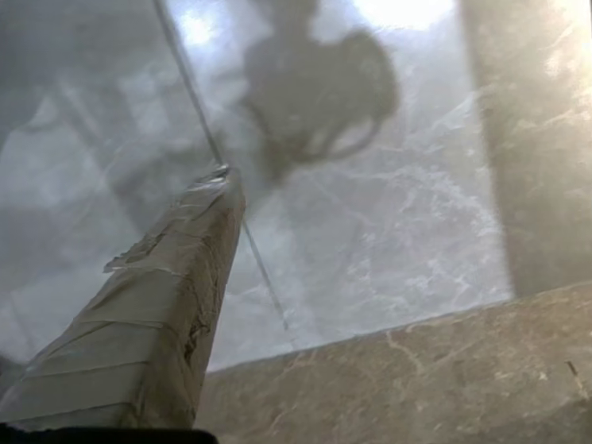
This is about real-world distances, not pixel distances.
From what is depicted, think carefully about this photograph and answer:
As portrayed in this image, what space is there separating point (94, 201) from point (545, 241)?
0.62 metres

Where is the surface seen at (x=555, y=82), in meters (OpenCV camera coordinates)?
(0.324, -0.176, 0.603)

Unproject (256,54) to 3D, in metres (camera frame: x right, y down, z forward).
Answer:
(-0.046, -0.201, 0.630)

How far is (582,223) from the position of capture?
2.230 ft

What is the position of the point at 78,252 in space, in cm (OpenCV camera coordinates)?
(-29.6, 4.3, 77.0)

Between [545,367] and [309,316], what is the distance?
0.34 meters

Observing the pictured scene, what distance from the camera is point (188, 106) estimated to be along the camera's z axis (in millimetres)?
667

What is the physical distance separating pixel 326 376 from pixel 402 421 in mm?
150

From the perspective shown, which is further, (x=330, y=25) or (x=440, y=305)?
(x=440, y=305)

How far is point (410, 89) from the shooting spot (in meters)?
0.63

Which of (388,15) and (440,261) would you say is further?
(440,261)

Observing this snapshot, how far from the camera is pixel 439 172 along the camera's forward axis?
2.193 feet

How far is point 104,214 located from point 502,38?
1.853 ft

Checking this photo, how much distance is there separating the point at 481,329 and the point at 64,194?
59.3 centimetres

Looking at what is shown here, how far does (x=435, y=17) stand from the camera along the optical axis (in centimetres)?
58.8

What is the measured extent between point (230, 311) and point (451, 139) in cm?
41.0

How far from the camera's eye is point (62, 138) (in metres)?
0.70

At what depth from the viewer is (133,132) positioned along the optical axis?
68.9 centimetres

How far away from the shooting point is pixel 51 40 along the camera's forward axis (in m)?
0.65

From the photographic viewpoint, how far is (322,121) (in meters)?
0.66

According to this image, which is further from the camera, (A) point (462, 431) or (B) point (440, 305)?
(B) point (440, 305)
